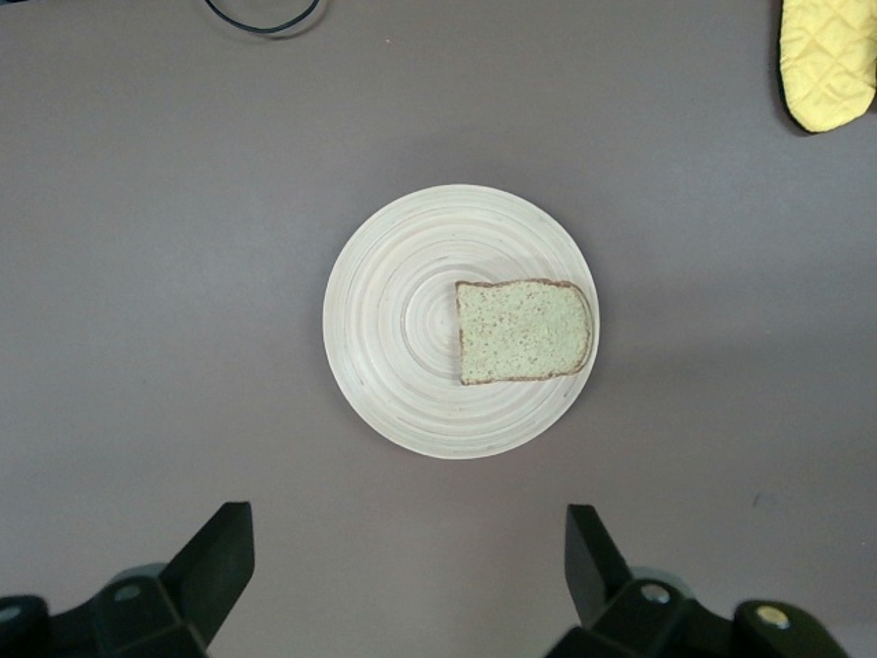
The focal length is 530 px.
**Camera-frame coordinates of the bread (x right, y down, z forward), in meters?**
(0.089, -0.006, 0.575)

